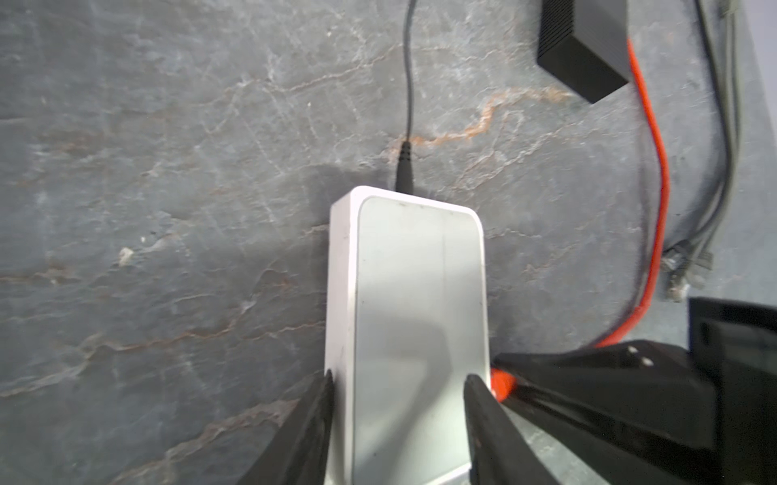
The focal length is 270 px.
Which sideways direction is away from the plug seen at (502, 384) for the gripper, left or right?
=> Left.
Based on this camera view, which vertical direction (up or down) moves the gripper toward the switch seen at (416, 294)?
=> Up.
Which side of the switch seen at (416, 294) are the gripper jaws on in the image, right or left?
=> Left.
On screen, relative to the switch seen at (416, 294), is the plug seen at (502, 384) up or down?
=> Down.
